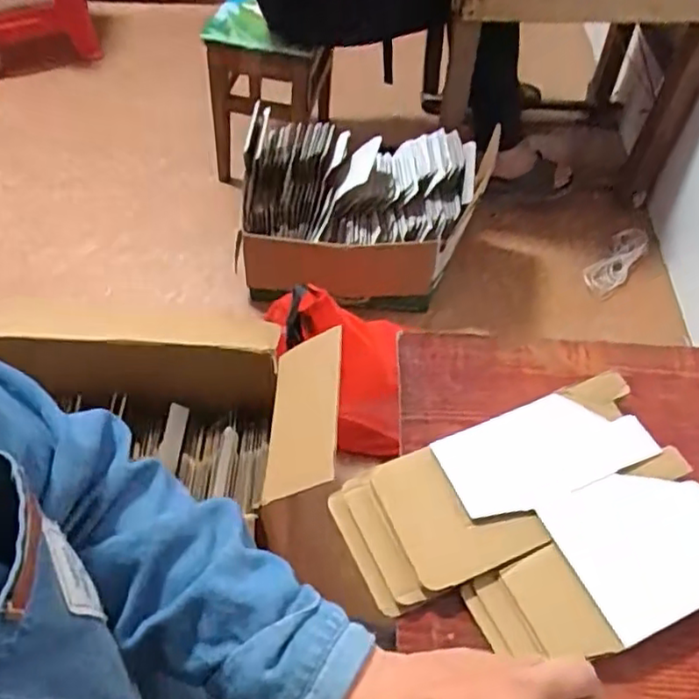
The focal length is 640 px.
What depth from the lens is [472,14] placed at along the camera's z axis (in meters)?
1.28

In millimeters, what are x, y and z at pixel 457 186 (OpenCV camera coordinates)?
(218, -330, 1297)

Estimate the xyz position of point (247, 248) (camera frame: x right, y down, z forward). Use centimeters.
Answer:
(-20.5, -20.4, 129.6)

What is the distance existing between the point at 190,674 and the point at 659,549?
36.6cm

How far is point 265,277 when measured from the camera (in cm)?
129.9

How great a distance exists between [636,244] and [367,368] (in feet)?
2.59

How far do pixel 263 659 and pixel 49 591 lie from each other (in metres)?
0.12

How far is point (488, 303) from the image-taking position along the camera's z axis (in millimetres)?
1489

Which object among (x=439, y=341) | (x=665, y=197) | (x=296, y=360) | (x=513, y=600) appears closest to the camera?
(x=513, y=600)

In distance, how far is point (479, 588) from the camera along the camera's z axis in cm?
49.6

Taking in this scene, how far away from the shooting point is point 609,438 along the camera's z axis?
562mm

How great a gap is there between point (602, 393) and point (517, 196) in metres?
1.00

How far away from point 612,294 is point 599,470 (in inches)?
39.28

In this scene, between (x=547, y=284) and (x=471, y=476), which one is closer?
(x=471, y=476)

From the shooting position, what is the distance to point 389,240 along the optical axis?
1.26 metres

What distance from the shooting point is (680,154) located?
4.778 ft

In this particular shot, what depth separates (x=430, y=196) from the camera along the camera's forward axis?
51.31 inches

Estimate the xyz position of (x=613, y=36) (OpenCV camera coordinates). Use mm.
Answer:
(703, -834, 1709)

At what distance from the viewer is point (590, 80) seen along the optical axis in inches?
74.67

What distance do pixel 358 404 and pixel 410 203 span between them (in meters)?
0.45

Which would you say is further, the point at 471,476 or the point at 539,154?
the point at 539,154

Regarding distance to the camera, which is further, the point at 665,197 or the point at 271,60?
the point at 665,197

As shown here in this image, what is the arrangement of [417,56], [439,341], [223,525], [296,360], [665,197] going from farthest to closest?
1. [417,56]
2. [665,197]
3. [296,360]
4. [439,341]
5. [223,525]
